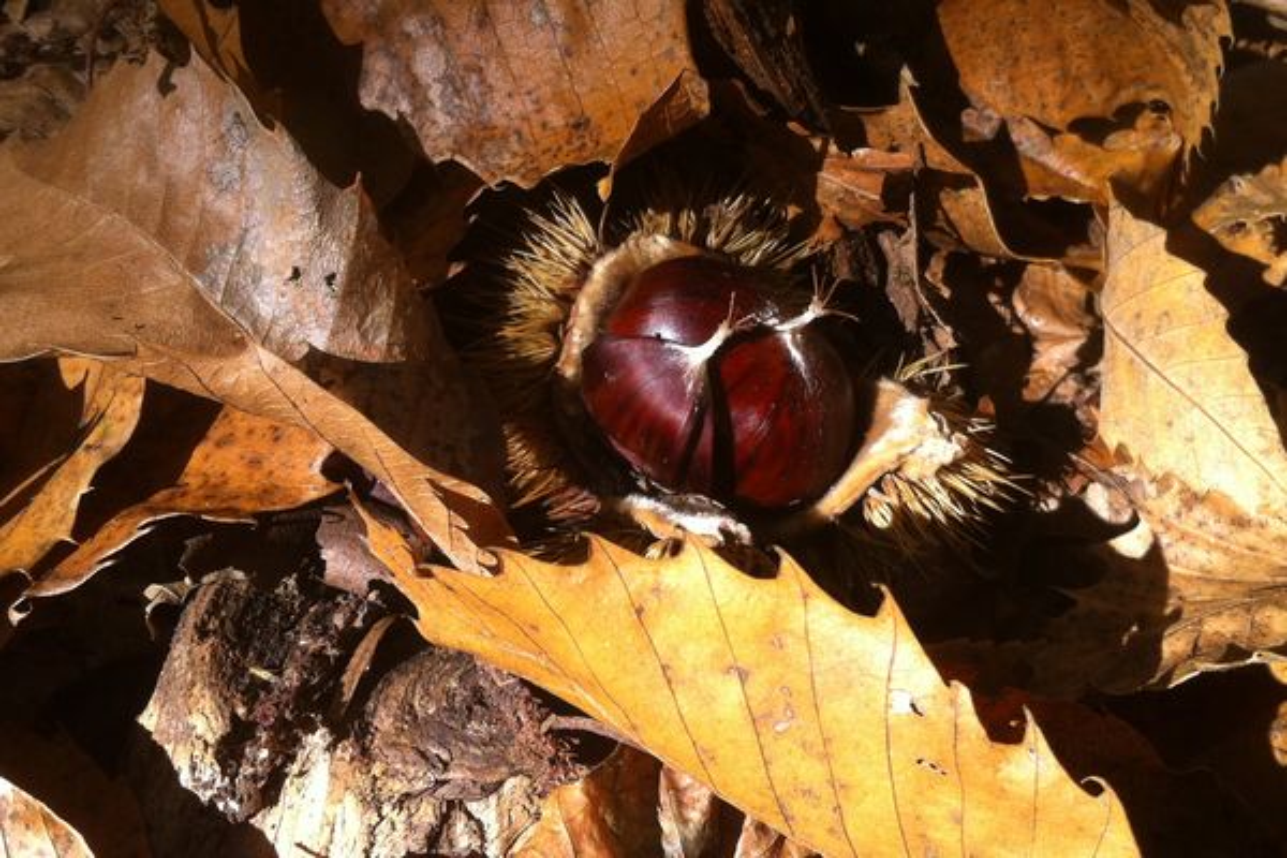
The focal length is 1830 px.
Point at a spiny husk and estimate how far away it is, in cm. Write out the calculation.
Position in the image: (741, 241)
Endpoints: (492, 305), (1002, 498)
Span in pixels = √((1002 - 492)² + (498 - 305)²) = 545 px
Physical span ≈ 6.7 cm
Distance from the camera = focal length × physical span / span in pixels = 1830 × 6.7 / 545 = 22.5 cm
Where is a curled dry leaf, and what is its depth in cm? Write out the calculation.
Position in the image: (237, 213)
Endpoints: (86, 101), (421, 346)
Span in pixels = √((421 - 86)² + (346 - 101)²) = 415 px
Physical span ≈ 4.6 cm
Distance from the camera = focal length × physical span / span in pixels = 1830 × 4.6 / 415 = 20.3 cm
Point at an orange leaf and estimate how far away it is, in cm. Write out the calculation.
Position in the image: (213, 490)
Endpoints: (28, 590), (320, 438)
Span in pixels = √((320 - 28)² + (590 - 438)²) = 329 px
Physical span ≈ 3.7 cm
Distance from the camera = focal length × physical span / span in pixels = 1830 × 3.7 / 329 = 20.6 cm
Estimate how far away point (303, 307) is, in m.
0.20
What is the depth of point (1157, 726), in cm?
21.3
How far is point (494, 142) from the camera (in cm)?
21.5
